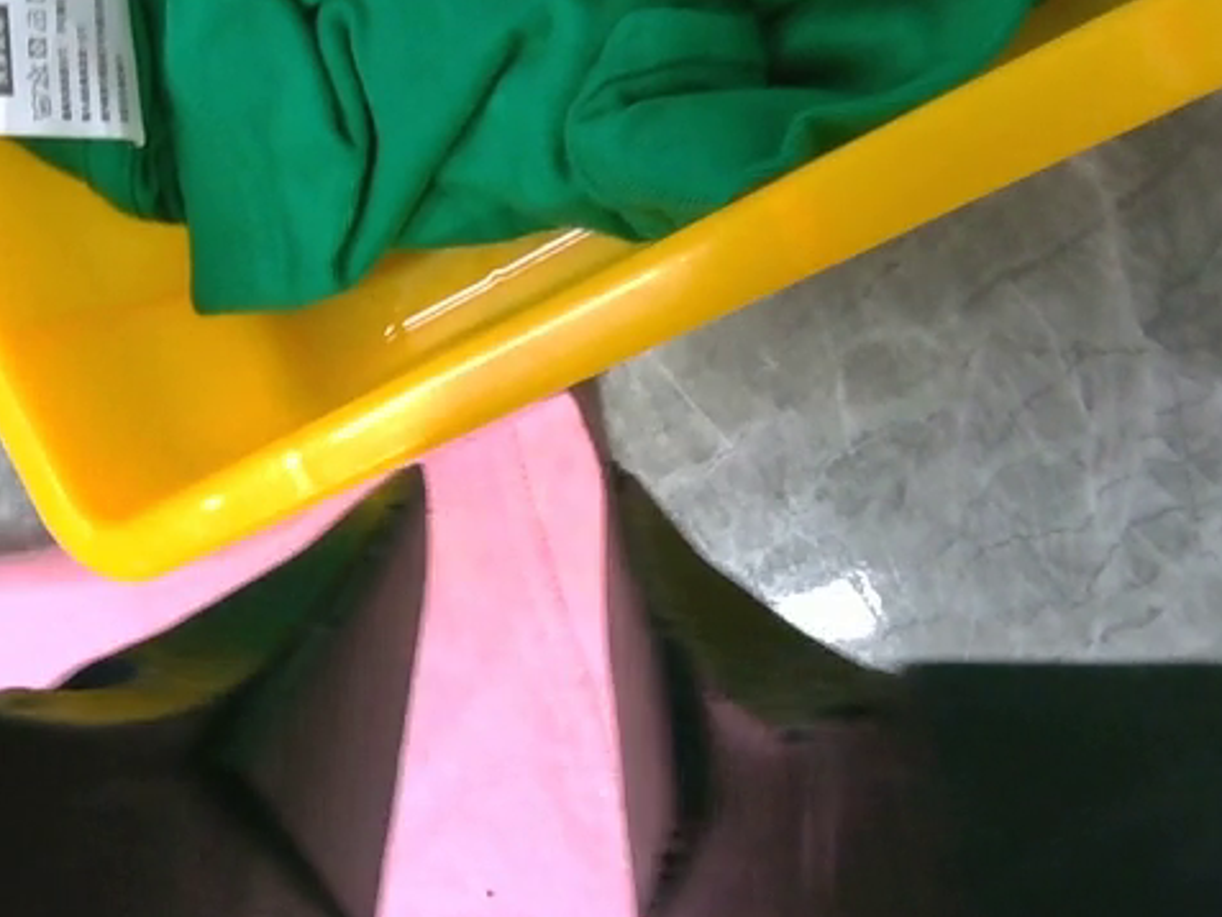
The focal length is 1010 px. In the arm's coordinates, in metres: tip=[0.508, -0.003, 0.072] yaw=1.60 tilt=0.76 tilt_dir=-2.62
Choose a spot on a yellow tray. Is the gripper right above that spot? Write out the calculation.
Yellow tray: at (165, 429)
Spot straight below the gripper: (640, 407)
Error right in the image ≈ -0.081 m
Error up in the image ≈ -0.003 m
Image right, in the arm's axes = (cos(yaw), sin(yaw)) = (cos(1.60), sin(1.60)) = (-0.029, 1.000)
Image up, in the arm's axes = (-sin(yaw), cos(yaw)) = (-1.000, -0.029)
Move = error right * image right + error up * image up = -0.081 * (-0.029, 1.000) + (-0.003) * (-1.000, -0.029) = (0.005, -0.081) m
New position = tip + move = (0.508, -0.003) + (0.005, -0.081) = (0.513, -0.084) m
Length of the move = sqrt(0.005^2 + (-0.081)^2) = 0.081 m
Lined up (within 0.02 m)? 0.081 >= 0.02, so no
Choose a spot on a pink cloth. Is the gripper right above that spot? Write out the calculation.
Pink cloth: at (508, 869)
Spot straight below the gripper: (640, 407)
Error right in the image ≈ -0.032 m
Error up in the image ≈ -0.119 m
Image right, in the arm's axes = (cos(yaw), sin(yaw)) = (cos(1.60), sin(1.60)) = (-0.029, 1.000)
Image up, in the arm's axes = (-sin(yaw), cos(yaw)) = (-1.000, -0.029)
Move = error right * image right + error up * image up = -0.032 * (-0.029, 1.000) + (-0.119) * (-1.000, -0.029) = (0.120, -0.029) m
New position = tip + move = (0.508, -0.003) + (0.120, -0.029) = (0.628, -0.032) m
Length of the move = sqrt(0.120^2 + (-0.029)^2) = 0.123 m
Lined up (within 0.02 m)? 0.123 >= 0.02, so no
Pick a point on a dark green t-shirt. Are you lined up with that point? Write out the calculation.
Dark green t-shirt: at (457, 3)
Spot straight below the gripper: (640, 407)
Error right in the image ≈ -0.019 m
Error up in the image ≈ 0.073 m
Image right, in the arm's axes = (cos(yaw), sin(yaw)) = (cos(1.60), sin(1.60)) = (-0.029, 1.000)
Image up, in the arm's axes = (-sin(yaw), cos(yaw)) = (-1.000, -0.029)
Move = error right * image right + error up * image up = -0.019 * (-0.029, 1.000) + 0.073 * (-1.000, -0.029) = (-0.072, -0.021) m
New position = tip + move = (0.508, -0.003) + (-0.072, -0.021) = (0.436, -0.024) m
Length of the move = sqrt((-0.072)^2 + (-0.021)^2) = 0.075 m
Lined up (within 0.02 m)? 0.075 >= 0.02, so no
